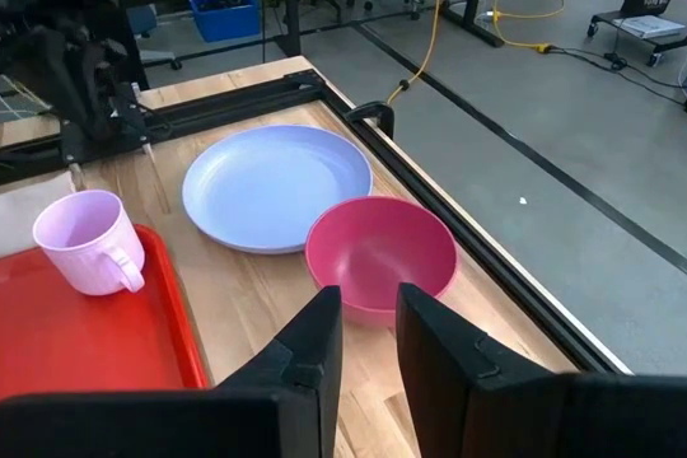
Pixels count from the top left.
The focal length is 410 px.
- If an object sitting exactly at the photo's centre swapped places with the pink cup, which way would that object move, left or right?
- Left.
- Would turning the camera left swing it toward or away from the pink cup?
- Toward.
